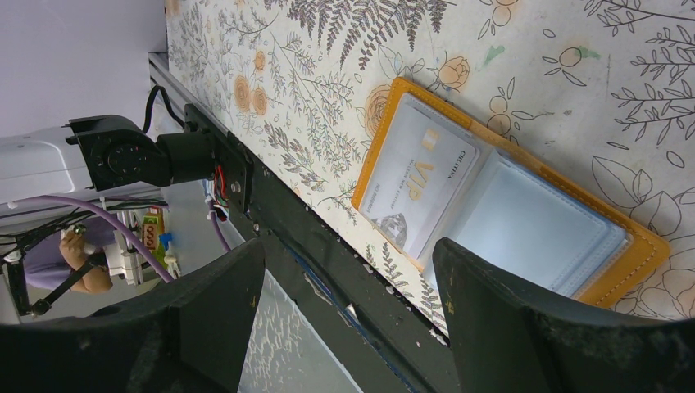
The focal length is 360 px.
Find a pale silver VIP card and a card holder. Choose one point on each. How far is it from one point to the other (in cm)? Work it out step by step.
Pale silver VIP card: pixel (425, 160), depth ≈ 20.6 cm
Card holder: pixel (510, 209), depth ≈ 17.3 cm
Gap in the image plane ≈ 4.4 cm
Depth gap = 20.6 − 17.3 = 3.3 cm
Distance = √(gap in the image plane² + depth gap²) = √(4.4² + 3.3²) = 5.5 cm
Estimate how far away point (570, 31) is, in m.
0.149
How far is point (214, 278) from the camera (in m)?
0.096
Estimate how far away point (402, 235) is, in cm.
23.2
